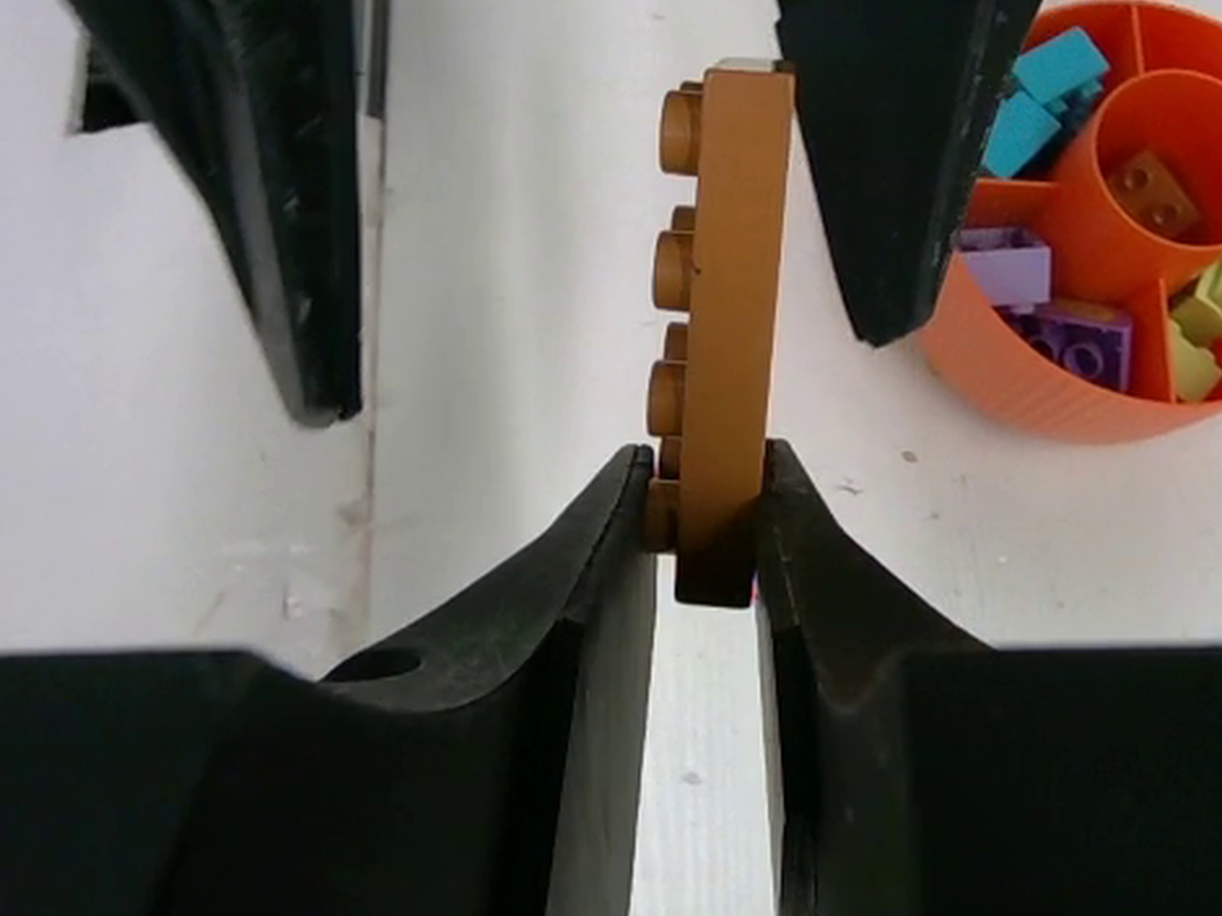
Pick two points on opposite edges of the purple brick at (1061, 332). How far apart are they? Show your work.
Real size ≈ 4.1 cm
Endpoints: (1013, 316), (1129, 355)
Apparent size = √((1129 − 1013)² + (355 − 316)²) = 122 px
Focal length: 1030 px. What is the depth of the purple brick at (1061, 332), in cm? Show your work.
Distance from the camera = focal length × real size ÷ apparent size = 1030 × 4.1 ÷ 122 = 34.6 cm
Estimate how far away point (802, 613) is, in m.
0.09
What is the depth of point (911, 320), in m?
0.15
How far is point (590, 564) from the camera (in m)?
0.10
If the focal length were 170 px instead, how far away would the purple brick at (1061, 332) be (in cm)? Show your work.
Distance from the camera = focal length × real size ÷ apparent size = 170 × 4.1 ÷ 122 = 5.7 cm
